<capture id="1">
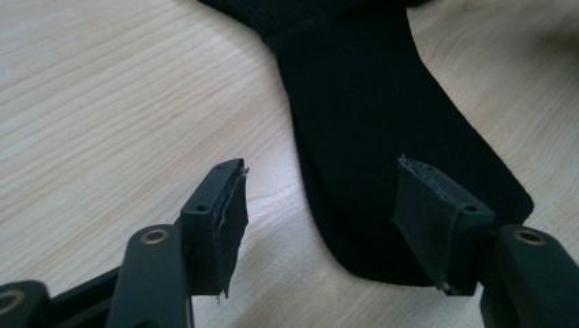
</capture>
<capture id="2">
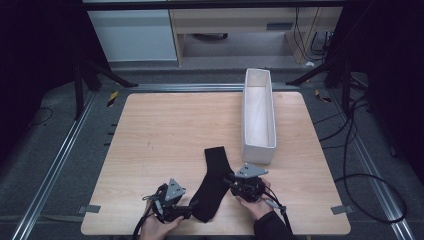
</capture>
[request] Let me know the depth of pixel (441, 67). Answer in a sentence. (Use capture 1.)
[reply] The camera is 7.0 inches from pixel (441, 67).
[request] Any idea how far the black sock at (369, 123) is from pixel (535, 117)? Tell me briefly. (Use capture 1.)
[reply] Estimated: 3.7 inches.
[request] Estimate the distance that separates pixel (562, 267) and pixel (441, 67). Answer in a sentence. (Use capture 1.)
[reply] My estimate is 5.9 inches.
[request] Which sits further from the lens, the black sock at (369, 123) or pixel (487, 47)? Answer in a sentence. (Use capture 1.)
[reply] That would be pixel (487, 47).
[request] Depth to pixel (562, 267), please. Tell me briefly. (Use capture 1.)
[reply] Around 2.2 inches.
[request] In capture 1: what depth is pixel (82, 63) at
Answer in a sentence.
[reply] I'd say 6.6 inches.
